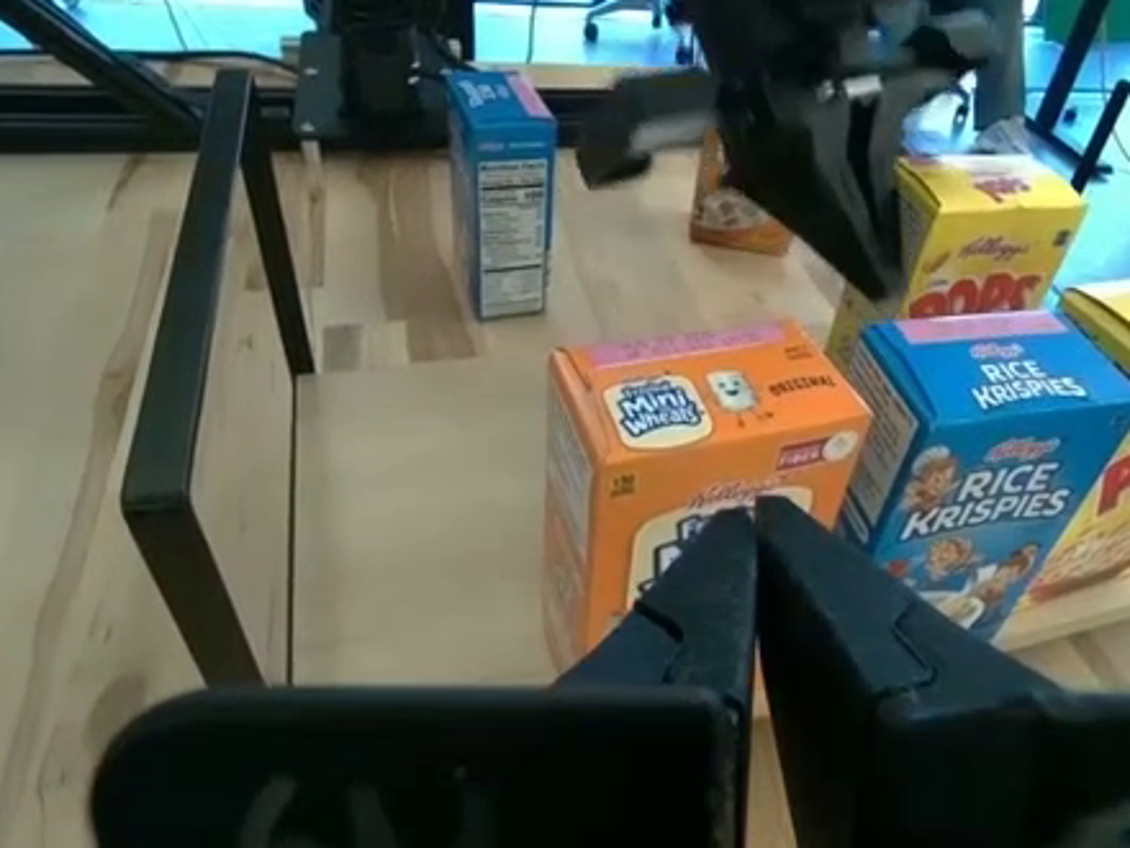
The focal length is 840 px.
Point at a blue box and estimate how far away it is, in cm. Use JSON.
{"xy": [499, 114], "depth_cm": 42.8}
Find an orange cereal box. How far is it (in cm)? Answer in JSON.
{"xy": [710, 420], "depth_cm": 19.9}
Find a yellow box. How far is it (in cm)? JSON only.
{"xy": [990, 209], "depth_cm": 29.9}
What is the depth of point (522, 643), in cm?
28.6
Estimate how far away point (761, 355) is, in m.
0.219
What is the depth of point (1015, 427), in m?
0.223
